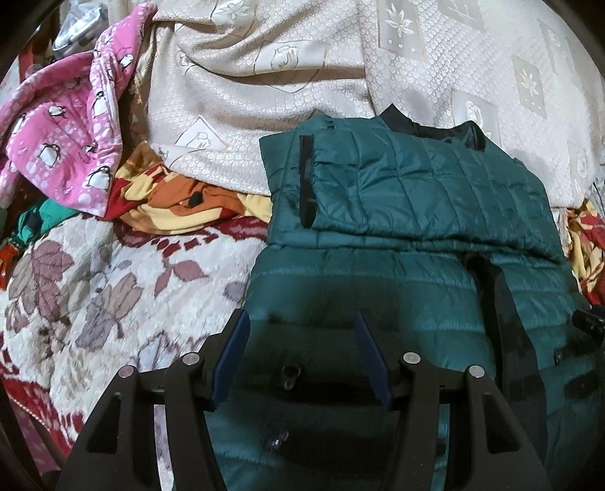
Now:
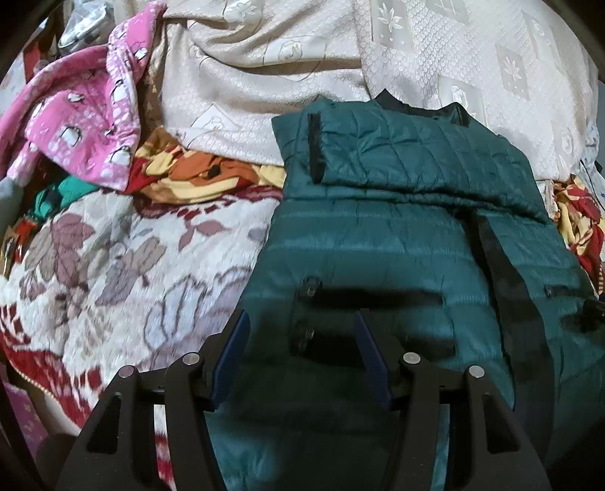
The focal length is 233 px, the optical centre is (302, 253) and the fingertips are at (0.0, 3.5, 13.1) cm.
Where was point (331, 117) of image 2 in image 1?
[327, 143]
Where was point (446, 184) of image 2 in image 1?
[461, 232]
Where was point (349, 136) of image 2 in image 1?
[347, 168]
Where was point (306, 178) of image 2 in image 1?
[294, 219]
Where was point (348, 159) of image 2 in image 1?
[346, 198]
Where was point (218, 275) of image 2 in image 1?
[191, 339]
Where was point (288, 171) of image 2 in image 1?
[274, 208]
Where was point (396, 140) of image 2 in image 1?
[404, 171]
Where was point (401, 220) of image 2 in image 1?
[405, 281]
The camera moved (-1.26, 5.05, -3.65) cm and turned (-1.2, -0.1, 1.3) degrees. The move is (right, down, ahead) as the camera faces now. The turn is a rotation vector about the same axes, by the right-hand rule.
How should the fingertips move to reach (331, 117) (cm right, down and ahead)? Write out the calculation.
In image 1: (327, 143)
Lens distortion: too large to triangulate
Depth ≈ 25.0 cm
Right of the camera ≈ 3.6 cm
Down from the camera ≈ -16.7 cm
Offset = (right, down, depth) − fingertips = (3.6, -16.7, 25.0) − (0.0, 3.5, 13.1) = (3.6, -20.2, 11.9) cm
Would the fingertips close on that exact spot? no
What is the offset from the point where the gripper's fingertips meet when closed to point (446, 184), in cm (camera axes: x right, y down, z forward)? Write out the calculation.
In image 1: (461, 232)
Lens distortion: too large to triangulate
Depth ≈ 22.4 cm
Right of the camera ≈ 16.6 cm
Down from the camera ≈ -7.9 cm
Offset = (right, down, depth) − fingertips = (16.6, -7.9, 22.4) − (0.0, 3.5, 13.1) = (16.6, -11.4, 9.3) cm
Would the fingertips close on that exact spot? no
